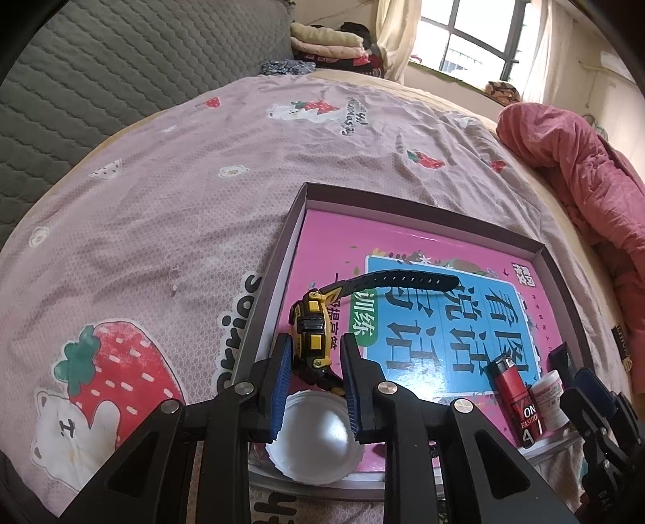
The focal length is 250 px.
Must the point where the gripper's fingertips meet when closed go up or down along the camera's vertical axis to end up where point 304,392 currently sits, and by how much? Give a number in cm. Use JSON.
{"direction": "down", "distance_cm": 2.3}

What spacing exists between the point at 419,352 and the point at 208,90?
94.3 centimetres

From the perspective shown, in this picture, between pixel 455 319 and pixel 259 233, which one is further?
pixel 259 233

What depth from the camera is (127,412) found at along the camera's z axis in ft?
0.33

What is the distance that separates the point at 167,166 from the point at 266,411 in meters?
0.33

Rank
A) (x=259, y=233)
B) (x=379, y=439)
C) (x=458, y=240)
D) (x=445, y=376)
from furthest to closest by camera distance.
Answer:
1. (x=458, y=240)
2. (x=259, y=233)
3. (x=445, y=376)
4. (x=379, y=439)

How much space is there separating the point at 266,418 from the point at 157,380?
9.9 cm

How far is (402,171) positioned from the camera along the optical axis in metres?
0.32

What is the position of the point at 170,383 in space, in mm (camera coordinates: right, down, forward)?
(-90, 65, 122)

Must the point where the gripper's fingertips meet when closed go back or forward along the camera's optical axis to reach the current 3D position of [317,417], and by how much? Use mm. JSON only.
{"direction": "back", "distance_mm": 21}

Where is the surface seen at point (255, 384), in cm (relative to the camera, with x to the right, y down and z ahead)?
(-2.2, 3.8, 8.1)

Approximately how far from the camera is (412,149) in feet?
1.24

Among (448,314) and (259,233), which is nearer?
(448,314)

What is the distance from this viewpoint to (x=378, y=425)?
2.55 inches

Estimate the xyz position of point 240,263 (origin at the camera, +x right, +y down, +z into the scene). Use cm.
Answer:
(-6.1, -1.0, 18.7)

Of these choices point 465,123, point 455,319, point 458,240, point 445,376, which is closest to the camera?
point 445,376

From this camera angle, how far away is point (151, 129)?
33.8 cm

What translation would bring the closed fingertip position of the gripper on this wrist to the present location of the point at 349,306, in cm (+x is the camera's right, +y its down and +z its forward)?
(2.2, -1.4, 4.2)

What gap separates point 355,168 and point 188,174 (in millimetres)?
215

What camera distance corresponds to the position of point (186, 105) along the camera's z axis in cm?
42.7

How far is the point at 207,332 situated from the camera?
0.15 m

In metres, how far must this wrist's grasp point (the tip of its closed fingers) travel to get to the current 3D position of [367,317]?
0.05

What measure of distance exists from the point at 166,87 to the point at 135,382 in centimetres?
74.2

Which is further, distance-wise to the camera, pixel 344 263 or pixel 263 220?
pixel 263 220

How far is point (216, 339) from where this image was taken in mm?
149

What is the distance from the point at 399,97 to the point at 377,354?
831 millimetres

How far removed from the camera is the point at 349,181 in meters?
0.29
